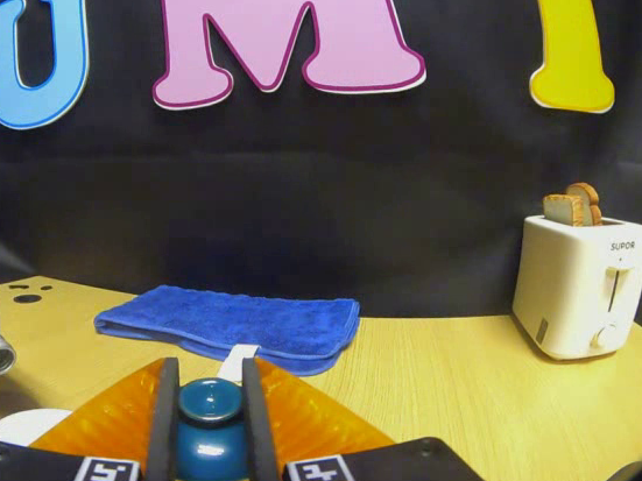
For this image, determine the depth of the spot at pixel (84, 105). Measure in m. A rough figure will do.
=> Roughly 0.46 m from the viewpoint.
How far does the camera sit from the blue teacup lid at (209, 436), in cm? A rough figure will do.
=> Approximately 10 cm.
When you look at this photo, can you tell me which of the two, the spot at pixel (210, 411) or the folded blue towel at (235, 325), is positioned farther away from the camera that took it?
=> Looks like the folded blue towel at (235, 325).
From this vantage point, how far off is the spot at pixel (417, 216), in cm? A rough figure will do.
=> It's 48 cm away.
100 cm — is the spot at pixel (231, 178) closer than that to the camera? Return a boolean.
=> True
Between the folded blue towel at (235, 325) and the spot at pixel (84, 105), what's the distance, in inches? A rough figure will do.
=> They're about 18 in apart.
